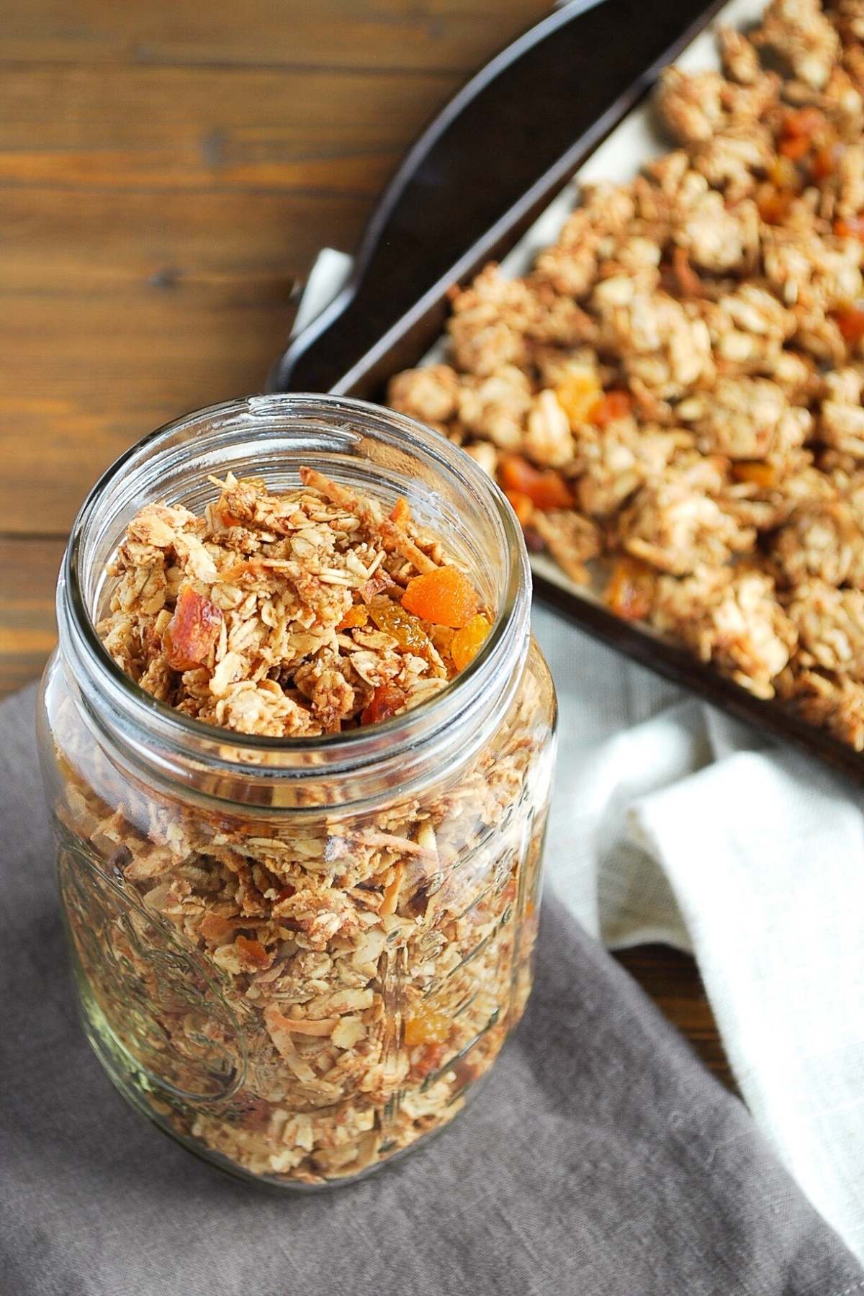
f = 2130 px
Actual length of the glass mason jar at x=299, y=823, please. Give it in mm. No need to be exact. Answer: 148 millimetres
Width across the jar mouth at x=311, y=447, please. Give it in mm. No need to be exact. Answer: 85 millimetres
width of the dried apricot piece at x=191, y=631 in mm? No need to be exact. Answer: 9 millimetres
How wide is the glass mason jar at x=299, y=823, for grasping purposes in mm? No need to be exact. Answer: 90 millimetres
Give me the depth of the glass mason jar at x=299, y=823. Give it in mm. No need to be exact. Answer: 371 millimetres
